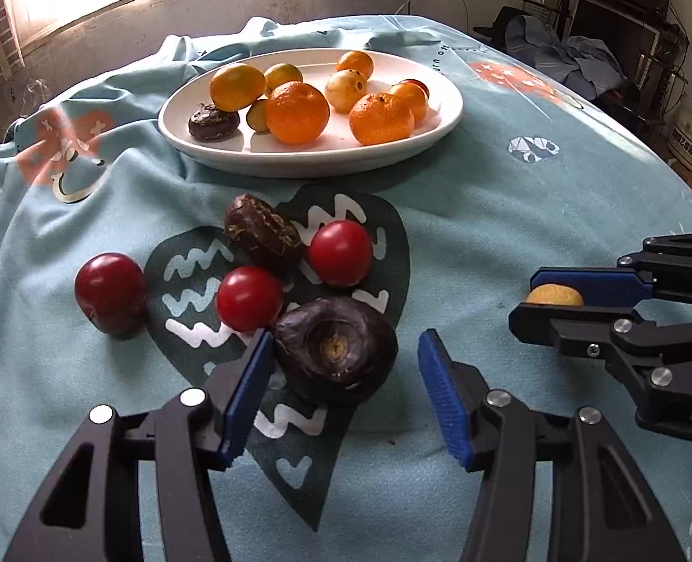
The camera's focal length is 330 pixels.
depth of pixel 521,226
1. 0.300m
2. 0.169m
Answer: 2
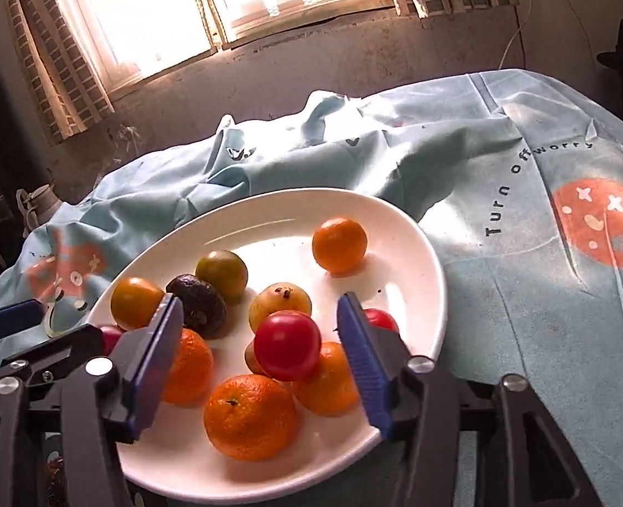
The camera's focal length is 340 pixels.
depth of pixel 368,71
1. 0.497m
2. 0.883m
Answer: 2
